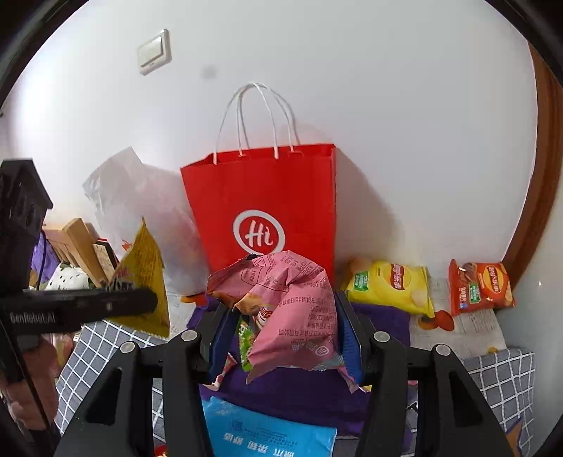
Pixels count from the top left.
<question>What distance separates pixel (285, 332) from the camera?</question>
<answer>approx. 7.4 centimeters</answer>
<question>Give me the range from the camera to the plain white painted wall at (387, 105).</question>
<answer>approx. 26.2 centimeters</answer>
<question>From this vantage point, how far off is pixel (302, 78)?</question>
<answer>approx. 26.7 centimeters</answer>
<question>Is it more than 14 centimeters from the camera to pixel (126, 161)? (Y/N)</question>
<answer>Y</answer>
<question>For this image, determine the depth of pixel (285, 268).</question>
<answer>approx. 9.3 centimeters</answer>
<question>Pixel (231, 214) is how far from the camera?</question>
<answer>approx. 32.1 centimeters</answer>
